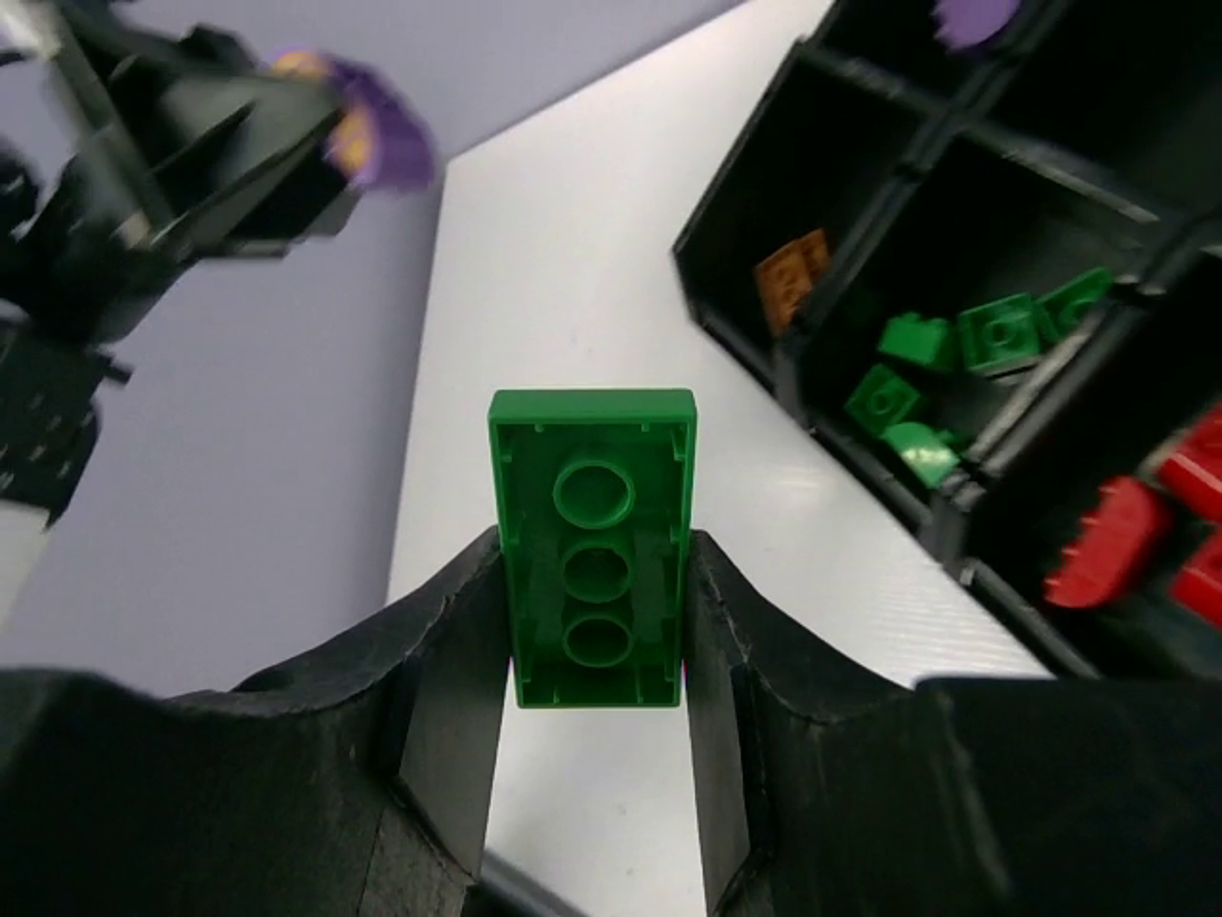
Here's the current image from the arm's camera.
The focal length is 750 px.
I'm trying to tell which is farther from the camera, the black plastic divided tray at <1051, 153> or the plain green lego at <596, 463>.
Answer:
The black plastic divided tray
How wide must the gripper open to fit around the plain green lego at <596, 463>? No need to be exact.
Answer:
About 3 cm
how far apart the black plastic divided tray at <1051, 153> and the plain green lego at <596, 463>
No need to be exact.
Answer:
About 30 cm
